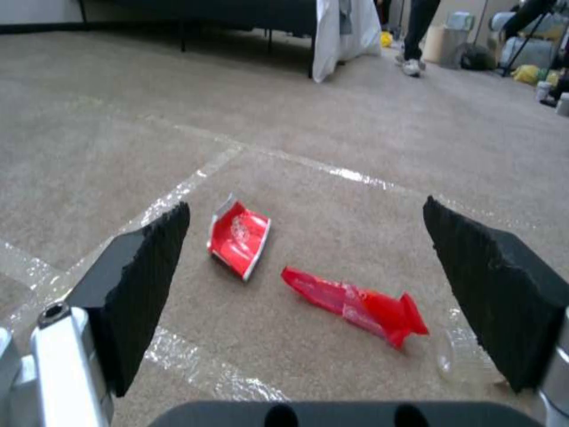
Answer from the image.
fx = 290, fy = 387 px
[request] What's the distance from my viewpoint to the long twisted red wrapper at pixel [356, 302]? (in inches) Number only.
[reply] 17.5
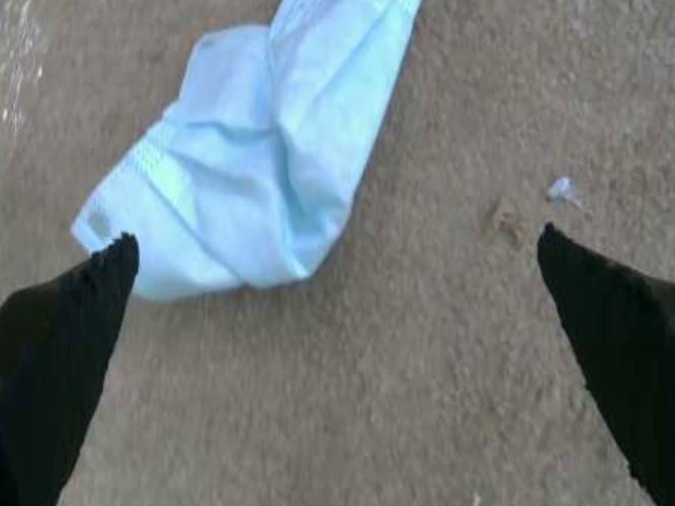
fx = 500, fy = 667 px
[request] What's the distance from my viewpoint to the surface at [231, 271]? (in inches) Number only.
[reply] 6.7
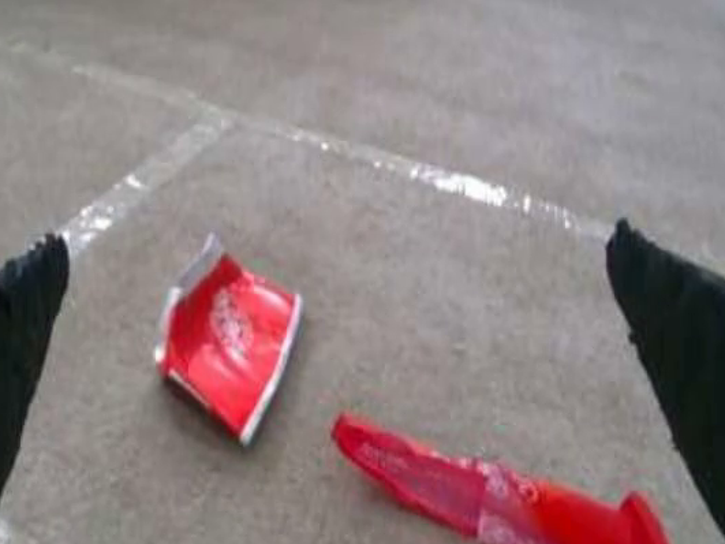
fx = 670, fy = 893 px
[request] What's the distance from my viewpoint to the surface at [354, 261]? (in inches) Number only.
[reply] 27.3
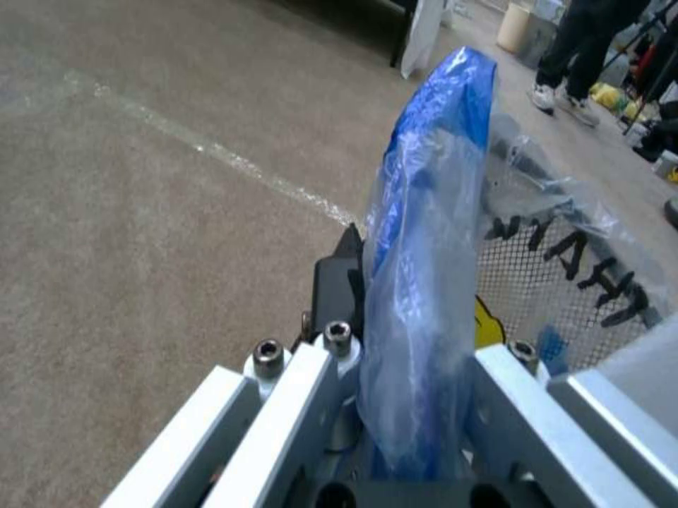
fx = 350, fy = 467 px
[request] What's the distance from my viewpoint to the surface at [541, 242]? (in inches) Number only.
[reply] 7.4
